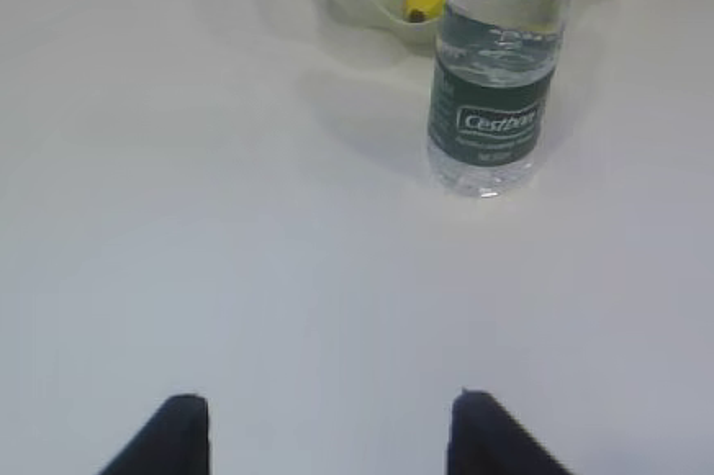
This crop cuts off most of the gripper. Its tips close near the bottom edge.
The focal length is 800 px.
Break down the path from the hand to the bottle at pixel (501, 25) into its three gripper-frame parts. You'd move 8.1 cm right, 3.3 cm up and 27.1 cm forward.
